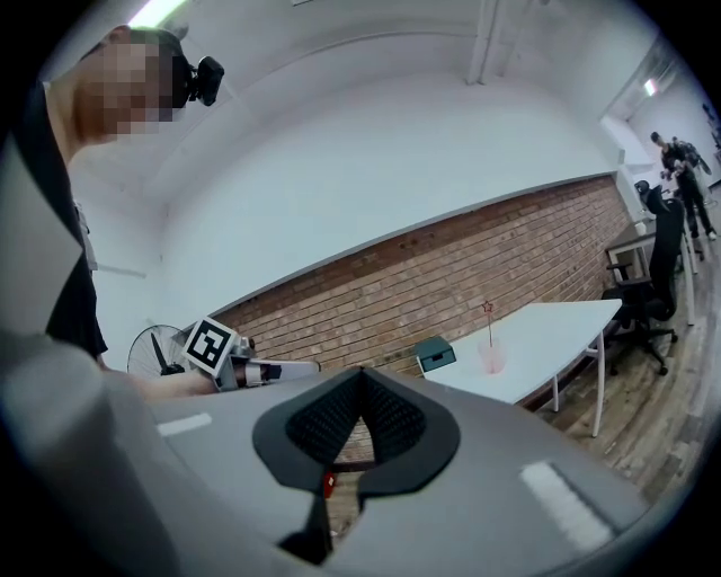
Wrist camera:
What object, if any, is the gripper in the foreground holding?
Nothing
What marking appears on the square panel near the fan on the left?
The panel bears a black-and-white square marker pattern resembling a fiducial code.
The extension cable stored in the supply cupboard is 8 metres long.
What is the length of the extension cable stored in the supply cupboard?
8 metres
Which of the surface at column 420, row 223 and the cup near column 492, row 360 is at the front, depth-wise?
the cup near column 492, row 360
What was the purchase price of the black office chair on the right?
The price of the chair cannot be determined from the photo.
